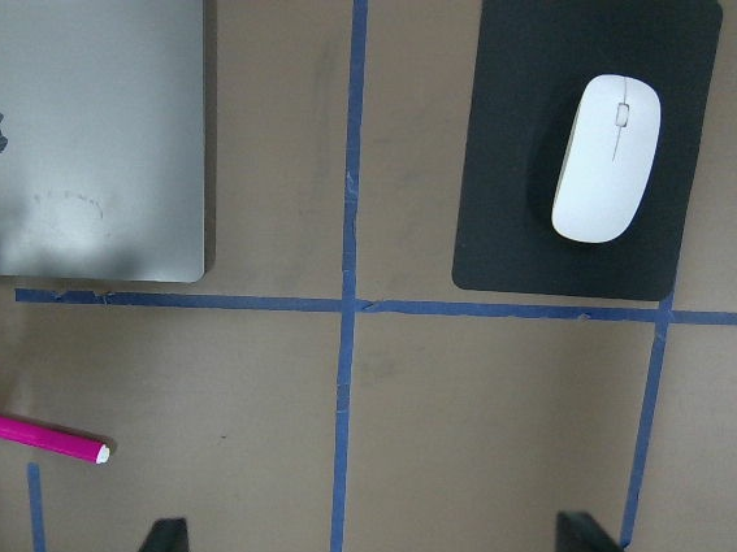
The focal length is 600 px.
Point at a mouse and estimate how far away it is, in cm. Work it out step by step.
Location: (614, 137)
Edge pixels: (587, 242), (629, 77)
Span in the image = √((629 - 587)² + (242 - 77)²) = 170 px
Real span ≈ 11.3 cm
Distance = focal length × real span / span in the image = 600 × 11.3 / 170 = 39.9 cm
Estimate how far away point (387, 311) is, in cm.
45.3
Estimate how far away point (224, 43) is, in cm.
41.1
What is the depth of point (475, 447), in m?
0.478
